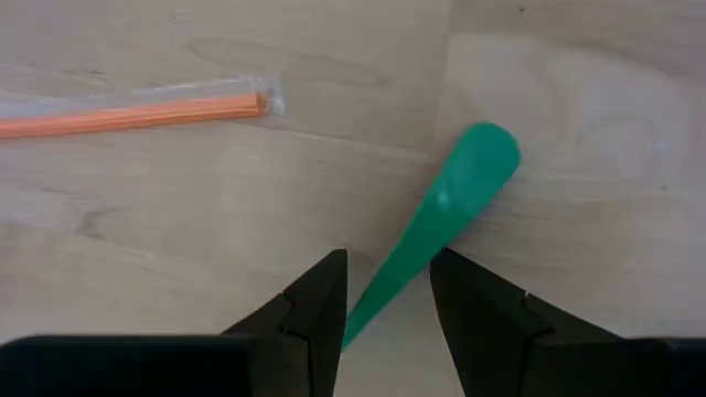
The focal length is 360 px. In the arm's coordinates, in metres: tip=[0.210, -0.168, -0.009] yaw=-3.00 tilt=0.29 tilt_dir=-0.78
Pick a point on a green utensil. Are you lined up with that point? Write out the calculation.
Green utensil: at (481, 164)
Spot straight below the gripper: (388, 260)
Error right in the image ≈ 0.024 m
Error up in the image ≈ 0.030 m
Image right, in the arm's axes = (cos(yaw), sin(yaw)) = (cos(-3.00), sin(-3.00)) = (-0.990, -0.141)
Image up, in the arm's axes = (-sin(yaw), cos(yaw)) = (0.141, -0.990)
Move = error right * image right + error up * image up = 0.024 * (-0.990, -0.141) + 0.030 * (0.141, -0.990) = (-0.020, -0.033) m
Target = tip + move = (0.210, -0.168) + (-0.020, -0.033) = (0.190, -0.201) m
Length of the move = sqrt((-0.020)^2 + (-0.033)^2) = 0.039 m
Lined up (within 0.02 m)? 0.039 >= 0.02, so no
